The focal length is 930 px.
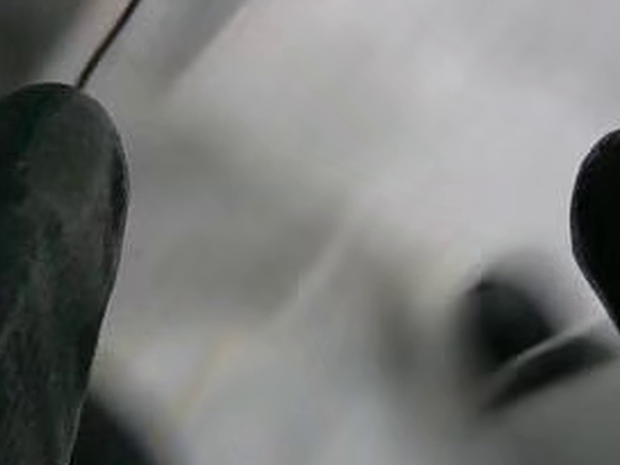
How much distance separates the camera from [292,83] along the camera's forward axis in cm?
62.3

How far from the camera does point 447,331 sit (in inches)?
25.16

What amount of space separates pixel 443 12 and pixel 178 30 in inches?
7.10

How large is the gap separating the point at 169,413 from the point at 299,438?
92mm

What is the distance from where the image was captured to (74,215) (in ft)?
0.265

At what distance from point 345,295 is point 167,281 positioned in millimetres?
123

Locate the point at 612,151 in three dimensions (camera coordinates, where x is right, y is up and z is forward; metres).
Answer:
(0.033, 0.009, 0.102)

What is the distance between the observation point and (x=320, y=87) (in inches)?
24.49

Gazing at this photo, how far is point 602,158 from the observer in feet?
0.340

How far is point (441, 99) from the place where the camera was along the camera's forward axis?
61.8cm

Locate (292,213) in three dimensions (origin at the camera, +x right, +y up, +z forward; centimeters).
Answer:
(-1.2, 1.4, 63.7)

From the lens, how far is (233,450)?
66.6cm

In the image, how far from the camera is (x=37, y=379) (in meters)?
0.073

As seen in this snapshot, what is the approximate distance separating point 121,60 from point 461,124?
23.7cm

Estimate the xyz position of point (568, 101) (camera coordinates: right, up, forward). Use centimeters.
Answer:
(17.3, 8.7, 61.2)

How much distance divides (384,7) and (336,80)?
59 mm

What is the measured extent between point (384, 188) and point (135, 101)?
0.594 feet

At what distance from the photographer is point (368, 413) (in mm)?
653
